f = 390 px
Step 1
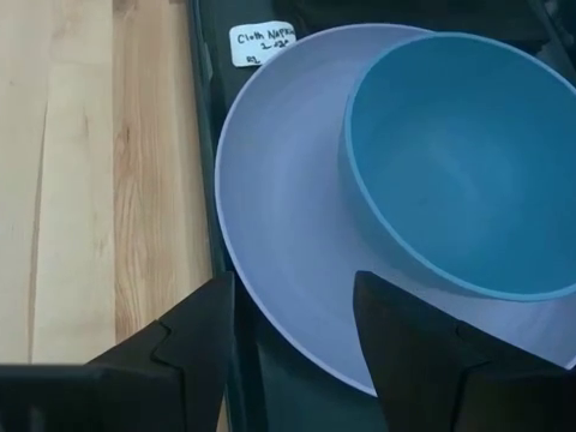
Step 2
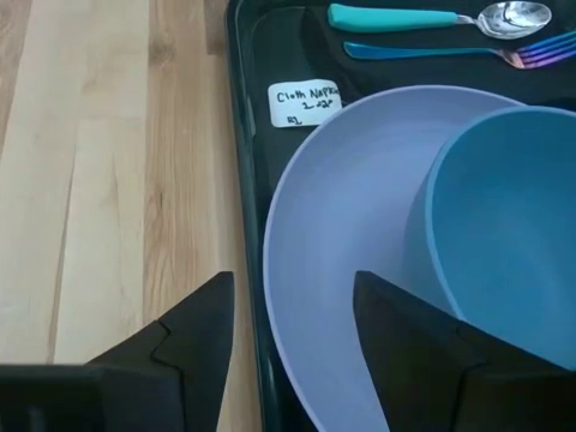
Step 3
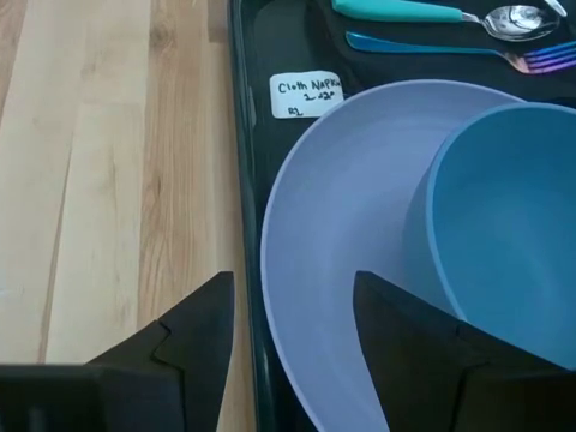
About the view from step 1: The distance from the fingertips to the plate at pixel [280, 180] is 6.0 in.
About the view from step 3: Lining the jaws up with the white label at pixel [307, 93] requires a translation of 0.9 in right and 1.7 in up.
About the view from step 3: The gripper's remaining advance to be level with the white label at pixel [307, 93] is 7.3 in.
